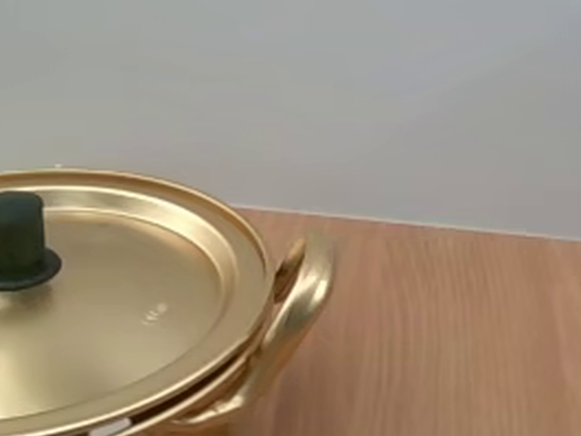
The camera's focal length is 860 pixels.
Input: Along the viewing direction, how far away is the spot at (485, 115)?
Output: about 447 mm
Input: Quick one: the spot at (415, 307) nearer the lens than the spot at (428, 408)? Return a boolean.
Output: false
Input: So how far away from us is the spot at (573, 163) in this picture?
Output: about 450 mm
